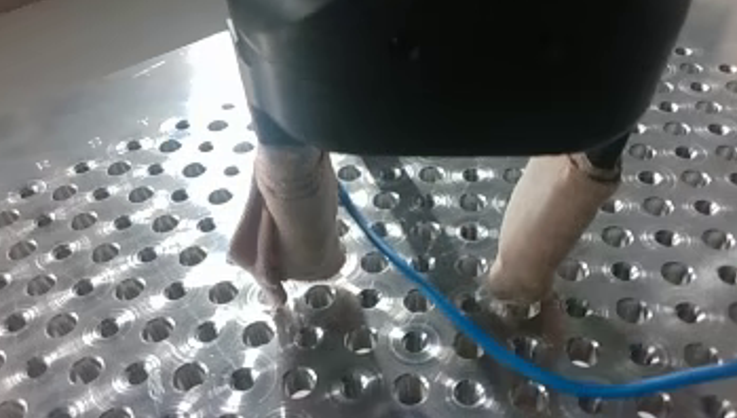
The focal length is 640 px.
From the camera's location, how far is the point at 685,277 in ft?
0.578

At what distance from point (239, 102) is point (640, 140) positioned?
156 millimetres

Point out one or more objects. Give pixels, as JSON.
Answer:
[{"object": "blue cable", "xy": [503, 359]}]

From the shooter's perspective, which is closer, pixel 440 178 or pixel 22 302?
pixel 22 302

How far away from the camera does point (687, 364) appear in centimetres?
15.5

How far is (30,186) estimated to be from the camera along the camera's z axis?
23.5cm

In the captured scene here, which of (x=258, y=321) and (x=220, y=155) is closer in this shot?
(x=258, y=321)

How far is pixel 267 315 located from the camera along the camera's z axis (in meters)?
0.179

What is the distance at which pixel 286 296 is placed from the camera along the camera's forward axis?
179 millimetres

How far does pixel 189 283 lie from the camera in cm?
19.1

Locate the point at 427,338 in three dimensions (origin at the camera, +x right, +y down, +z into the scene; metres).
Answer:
(0.016, 0.034, 0.168)

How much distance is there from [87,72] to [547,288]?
0.232m

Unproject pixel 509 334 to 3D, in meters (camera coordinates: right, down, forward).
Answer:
(0.037, 0.033, 0.167)

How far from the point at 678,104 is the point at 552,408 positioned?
0.473 ft

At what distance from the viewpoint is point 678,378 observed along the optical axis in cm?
15.2

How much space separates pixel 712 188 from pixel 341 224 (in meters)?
0.119

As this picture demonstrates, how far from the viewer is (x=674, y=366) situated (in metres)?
0.155

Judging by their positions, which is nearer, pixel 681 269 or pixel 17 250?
pixel 681 269
